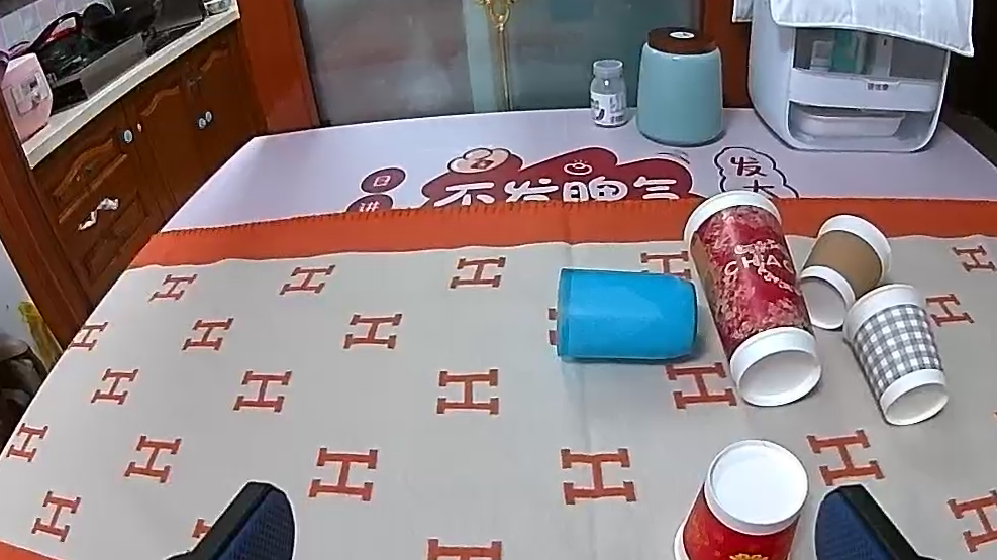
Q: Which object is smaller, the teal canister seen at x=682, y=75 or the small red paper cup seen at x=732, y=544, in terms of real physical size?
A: the small red paper cup
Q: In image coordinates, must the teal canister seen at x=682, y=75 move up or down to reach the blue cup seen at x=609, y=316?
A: down
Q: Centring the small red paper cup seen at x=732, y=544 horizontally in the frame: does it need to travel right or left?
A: left
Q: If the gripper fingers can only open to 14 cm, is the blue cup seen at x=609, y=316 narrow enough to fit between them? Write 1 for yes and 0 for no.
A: 1
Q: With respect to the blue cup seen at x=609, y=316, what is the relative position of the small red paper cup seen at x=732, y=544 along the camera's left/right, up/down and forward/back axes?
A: 5.1 cm to the right / 11.7 cm down / 15.2 cm back
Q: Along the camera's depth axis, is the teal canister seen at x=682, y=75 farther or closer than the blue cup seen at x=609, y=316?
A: farther
